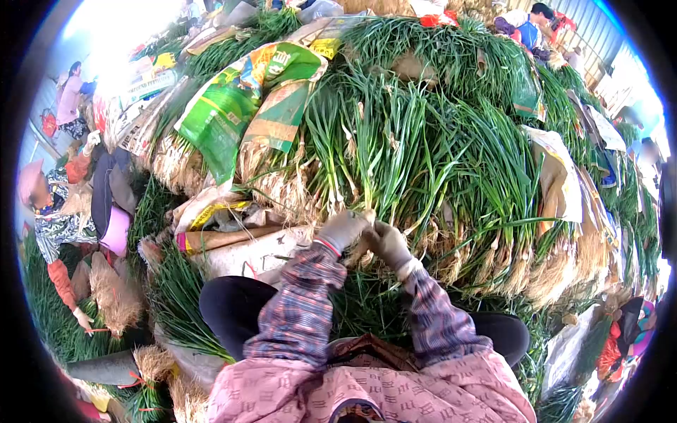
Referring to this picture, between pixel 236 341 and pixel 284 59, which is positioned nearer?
pixel 236 341

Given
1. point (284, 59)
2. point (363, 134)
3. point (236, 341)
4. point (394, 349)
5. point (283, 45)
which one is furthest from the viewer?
point (284, 59)

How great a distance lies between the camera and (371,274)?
0.632 m

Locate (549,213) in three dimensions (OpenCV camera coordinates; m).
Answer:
(0.615, 0.003, 0.436)

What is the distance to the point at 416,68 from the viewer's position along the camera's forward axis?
80.3 cm

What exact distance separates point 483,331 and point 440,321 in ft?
0.643

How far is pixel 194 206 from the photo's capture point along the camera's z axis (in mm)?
642

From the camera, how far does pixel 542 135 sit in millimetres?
540

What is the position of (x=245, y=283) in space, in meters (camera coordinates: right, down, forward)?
(-0.205, 0.145, 0.390)

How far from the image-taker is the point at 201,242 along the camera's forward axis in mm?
655

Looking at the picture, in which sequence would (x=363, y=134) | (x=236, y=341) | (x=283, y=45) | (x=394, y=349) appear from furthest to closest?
1. (x=283, y=45)
2. (x=363, y=134)
3. (x=394, y=349)
4. (x=236, y=341)

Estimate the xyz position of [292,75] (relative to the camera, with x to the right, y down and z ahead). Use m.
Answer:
(-0.216, -0.553, 0.733)

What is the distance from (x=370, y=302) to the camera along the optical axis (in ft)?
2.255

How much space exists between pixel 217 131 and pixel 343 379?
34.07 inches

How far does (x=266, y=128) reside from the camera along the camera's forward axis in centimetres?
60.3

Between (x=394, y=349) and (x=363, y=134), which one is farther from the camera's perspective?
(x=363, y=134)

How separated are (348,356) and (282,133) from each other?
620mm

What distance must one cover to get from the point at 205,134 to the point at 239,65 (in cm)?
32.2

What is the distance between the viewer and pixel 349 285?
70.4 centimetres

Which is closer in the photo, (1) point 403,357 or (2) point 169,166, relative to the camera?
(1) point 403,357

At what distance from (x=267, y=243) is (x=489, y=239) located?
2.225ft

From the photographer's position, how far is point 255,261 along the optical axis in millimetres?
681

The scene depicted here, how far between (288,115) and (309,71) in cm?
26.8
